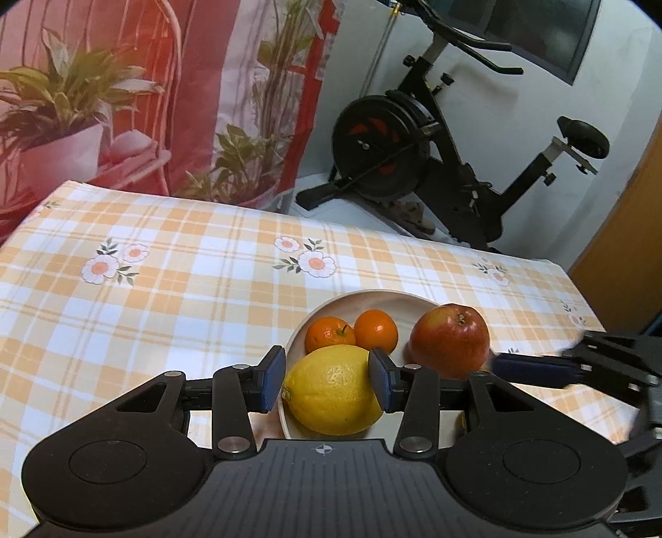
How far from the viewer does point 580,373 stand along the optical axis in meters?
0.124

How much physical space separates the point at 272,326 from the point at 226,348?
0.139 feet

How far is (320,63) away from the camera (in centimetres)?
69.2

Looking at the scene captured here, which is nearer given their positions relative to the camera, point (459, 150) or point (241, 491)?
point (241, 491)

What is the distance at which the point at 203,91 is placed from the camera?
47.0 centimetres

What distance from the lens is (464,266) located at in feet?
1.267

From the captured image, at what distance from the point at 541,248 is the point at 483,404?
1.448 m

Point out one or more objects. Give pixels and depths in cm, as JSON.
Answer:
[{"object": "white plate", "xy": [364, 299], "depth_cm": 25.5}, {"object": "red apple", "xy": [449, 340], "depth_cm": 21.0}, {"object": "black exercise bike", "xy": [435, 166], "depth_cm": 110.6}, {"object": "table", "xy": [166, 265], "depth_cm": 25.6}, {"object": "yellow lemon", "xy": [333, 395], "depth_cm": 15.3}, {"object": "red printed curtain", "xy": [145, 83], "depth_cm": 35.0}]

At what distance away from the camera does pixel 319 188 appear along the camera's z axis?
137.9 cm

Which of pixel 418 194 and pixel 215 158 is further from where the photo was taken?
pixel 418 194

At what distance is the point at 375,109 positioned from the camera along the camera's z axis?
44.40 inches

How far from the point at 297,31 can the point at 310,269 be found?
2.025 ft

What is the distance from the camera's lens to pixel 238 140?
63.7 centimetres

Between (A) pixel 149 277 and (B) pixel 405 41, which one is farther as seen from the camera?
(B) pixel 405 41

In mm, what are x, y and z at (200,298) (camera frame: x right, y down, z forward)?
(-102, 15, 242)

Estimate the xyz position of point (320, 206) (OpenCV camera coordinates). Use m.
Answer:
(-0.013, -0.326, 1.353)

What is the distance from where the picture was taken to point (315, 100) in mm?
787

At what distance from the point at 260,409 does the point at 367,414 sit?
0.078 meters
